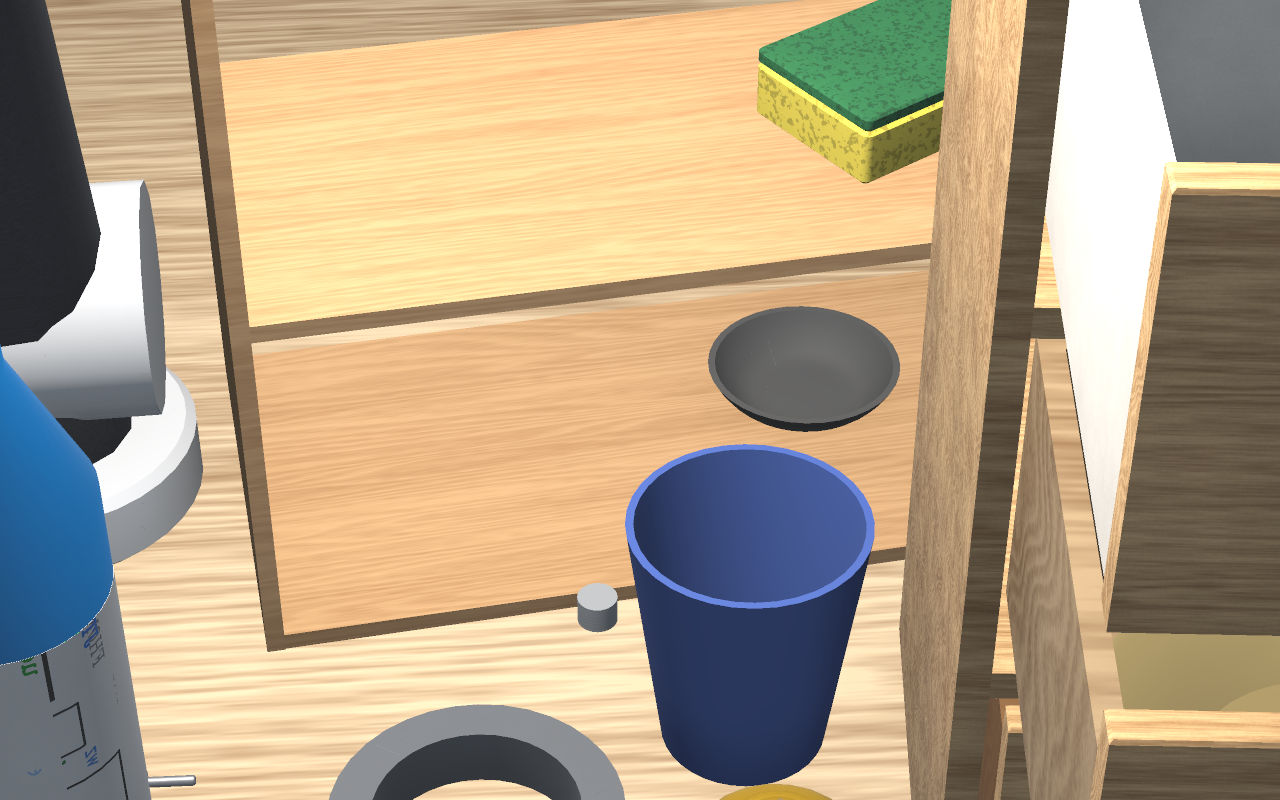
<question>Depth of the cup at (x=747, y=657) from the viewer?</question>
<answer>94.0 centimetres</answer>
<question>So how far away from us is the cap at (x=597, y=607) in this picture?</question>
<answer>105.4 centimetres</answer>
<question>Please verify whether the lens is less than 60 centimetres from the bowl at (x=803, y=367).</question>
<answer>no</answer>
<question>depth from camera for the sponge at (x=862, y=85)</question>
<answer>102.5 centimetres</answer>
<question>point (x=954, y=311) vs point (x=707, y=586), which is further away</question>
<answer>point (x=707, y=586)</answer>
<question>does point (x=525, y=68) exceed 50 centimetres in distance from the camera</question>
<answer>yes</answer>
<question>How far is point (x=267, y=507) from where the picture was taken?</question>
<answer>100.6 centimetres</answer>
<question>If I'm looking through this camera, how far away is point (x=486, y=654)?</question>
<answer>105.0 centimetres</answer>
